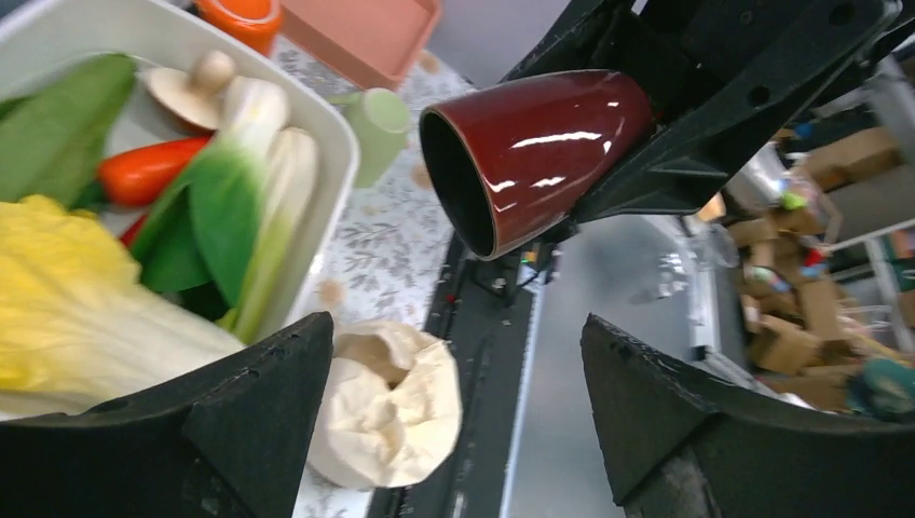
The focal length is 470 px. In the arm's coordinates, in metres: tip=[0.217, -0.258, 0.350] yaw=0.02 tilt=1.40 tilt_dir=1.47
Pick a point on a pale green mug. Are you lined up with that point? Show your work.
Pale green mug: at (376, 112)
Where the gripper would land if lowered straight down: (233, 438)
Error right in the picture ≈ 0.051 m
Error up in the picture ≈ 0.314 m
Picture right, in the arm's axes = (cos(yaw), sin(yaw)) = (cos(0.02), sin(0.02)) = (1.000, 0.020)
Picture up, in the arm's axes = (-sin(yaw), cos(yaw)) = (-0.020, 1.000)
Move = error right × picture right + error up × picture up = 0.051 × (1.000, 0.020) + 0.314 × (-0.020, 1.000) = (0.045, 0.315) m
New position = tip + move = (0.217, -0.258) + (0.045, 0.315) = (0.262, 0.057) m
Distance to move = √(0.045² + 0.315²) = 0.318 m
Lined up (within 0.02 m)? 0.318 ≥ 0.02, so no
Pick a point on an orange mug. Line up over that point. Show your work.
Orange mug: at (236, 22)
Where the gripper would land if lowered straight down: (233, 438)
Error right in the picture ≈ -0.096 m
Error up in the picture ≈ 0.367 m
Picture right, in the arm's axes = (cos(yaw), sin(yaw)) = (cos(0.02), sin(0.02)) = (1.000, 0.020)
Picture up, in the arm's axes = (-sin(yaw), cos(yaw)) = (-0.020, 1.000)
Move = error right × picture right + error up × picture up = -0.096 × (1.000, 0.020) + 0.367 × (-0.020, 1.000) = (-0.103, 0.365) m
New position = tip + move = (0.217, -0.258) + (-0.103, 0.365) = (0.114, 0.107) m
Distance to move = √((-0.103)² + 0.365²) = 0.379 m
Lined up before the move (within 0.02 m)? 0.379 ≥ 0.02, so no
